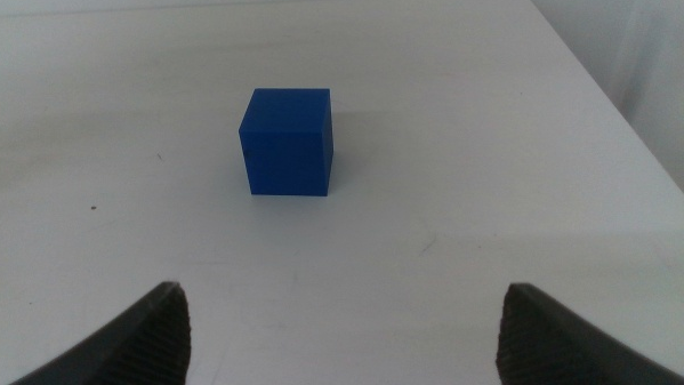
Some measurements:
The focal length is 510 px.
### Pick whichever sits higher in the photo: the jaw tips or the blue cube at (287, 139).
the blue cube at (287, 139)

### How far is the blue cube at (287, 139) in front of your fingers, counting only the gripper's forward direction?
~0.199 m

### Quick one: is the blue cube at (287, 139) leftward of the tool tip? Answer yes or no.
yes

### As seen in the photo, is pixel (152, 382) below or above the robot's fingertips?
below

